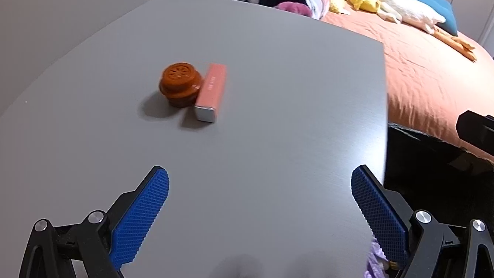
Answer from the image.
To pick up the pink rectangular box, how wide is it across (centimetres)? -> Around 2.3 cm
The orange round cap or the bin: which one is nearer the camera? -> The orange round cap
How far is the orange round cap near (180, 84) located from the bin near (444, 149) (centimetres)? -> Around 46.4 cm
